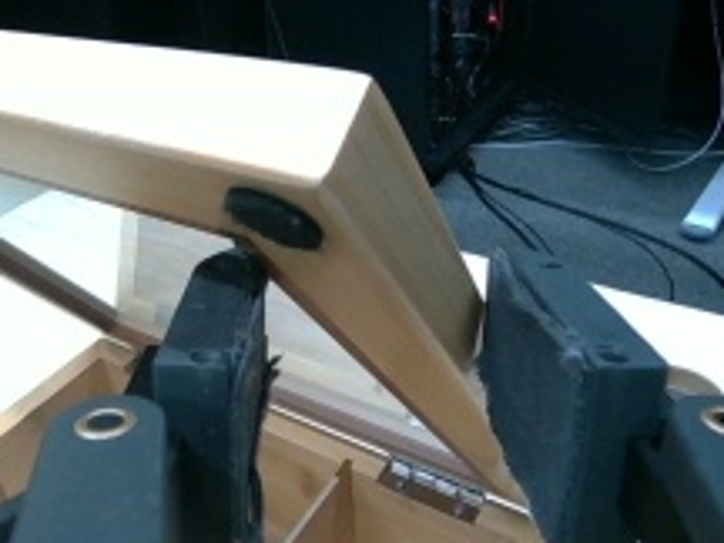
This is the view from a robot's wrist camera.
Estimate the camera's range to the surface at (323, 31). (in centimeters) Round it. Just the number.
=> 168
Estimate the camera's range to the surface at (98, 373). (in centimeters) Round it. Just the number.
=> 33
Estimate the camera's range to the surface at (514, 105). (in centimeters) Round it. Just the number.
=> 235
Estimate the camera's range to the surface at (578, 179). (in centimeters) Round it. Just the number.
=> 203
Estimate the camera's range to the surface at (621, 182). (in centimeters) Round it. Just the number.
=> 201
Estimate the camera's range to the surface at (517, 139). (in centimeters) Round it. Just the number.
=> 227
